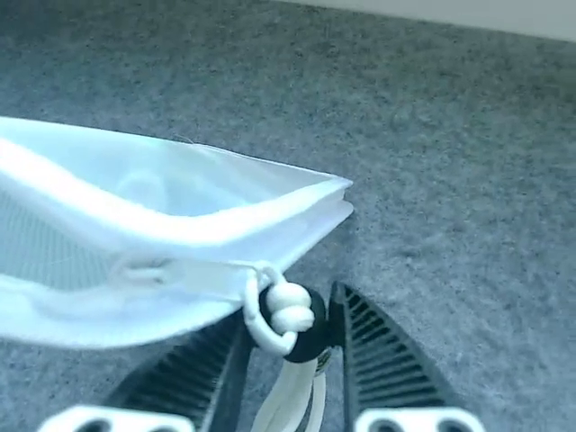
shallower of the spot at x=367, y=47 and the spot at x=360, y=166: spot at x=360, y=166
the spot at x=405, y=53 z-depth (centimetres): 31.4
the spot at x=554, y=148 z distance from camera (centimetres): 25.3
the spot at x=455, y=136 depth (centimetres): 26.6
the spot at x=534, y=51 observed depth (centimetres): 29.8
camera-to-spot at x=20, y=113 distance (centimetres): 32.8
